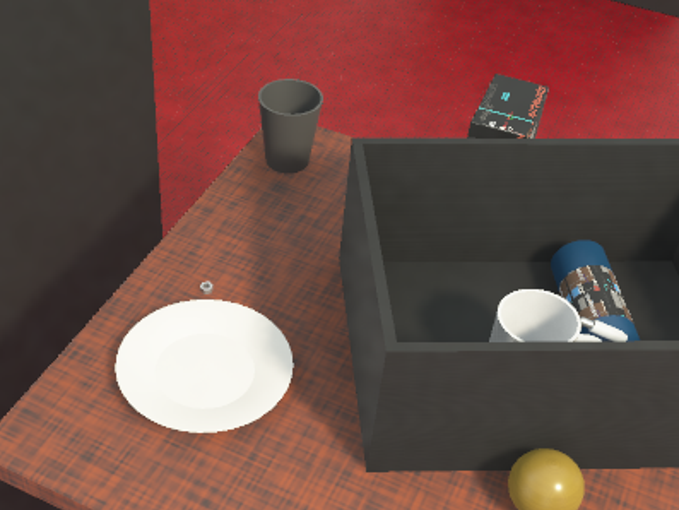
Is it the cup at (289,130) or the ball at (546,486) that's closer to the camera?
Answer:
The ball.
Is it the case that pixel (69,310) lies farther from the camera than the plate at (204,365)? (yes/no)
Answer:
Yes.
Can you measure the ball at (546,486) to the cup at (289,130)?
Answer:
Approx. 54.7 cm.
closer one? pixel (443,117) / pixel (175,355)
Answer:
Pixel (175,355).
